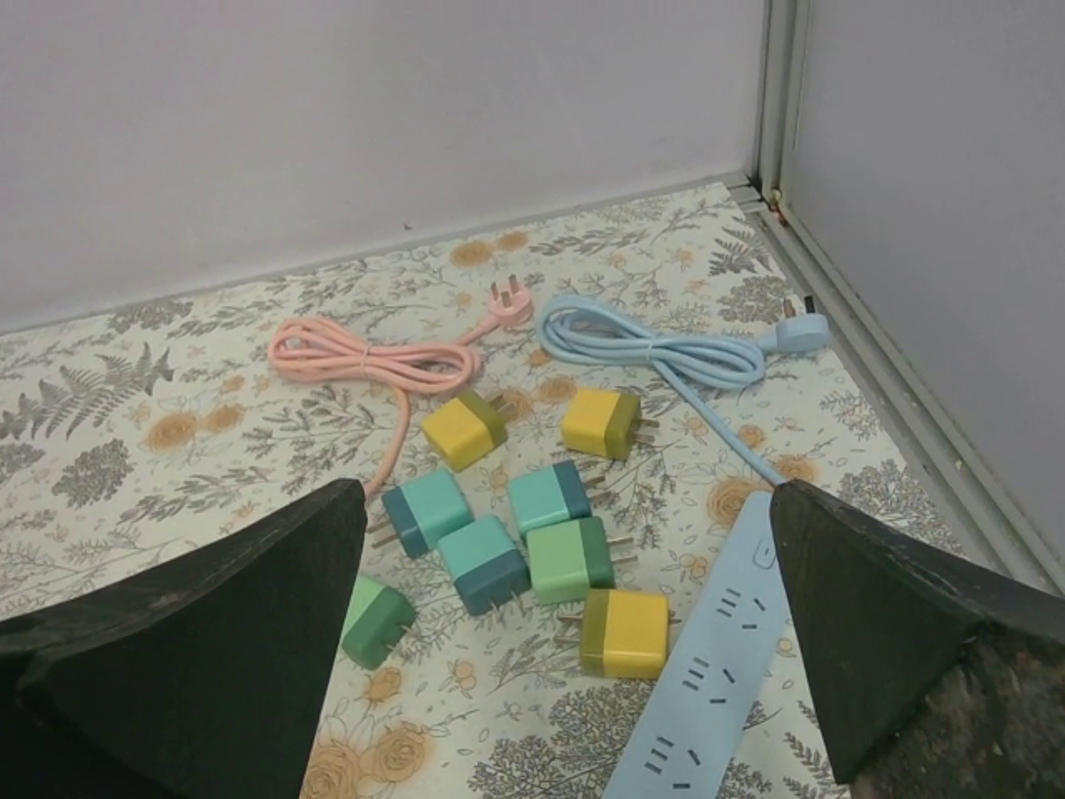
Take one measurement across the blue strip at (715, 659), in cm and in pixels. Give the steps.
Actual span ≈ 4.3 cm
Endpoints: (678, 641), (760, 682)
Span in pixels = √((760 − 678)² + (682 − 641)²) = 92 px
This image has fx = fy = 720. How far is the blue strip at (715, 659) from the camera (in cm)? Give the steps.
Depth = focal length × actual span / span in pixels = 720 × 4.3 / 92 = 33.7 cm
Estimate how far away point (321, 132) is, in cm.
61.5
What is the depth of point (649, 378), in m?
0.527
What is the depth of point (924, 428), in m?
0.492
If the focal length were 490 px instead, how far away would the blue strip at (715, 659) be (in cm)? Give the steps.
Depth = focal length × actual span / span in pixels = 490 × 4.3 / 92 = 22.9 cm
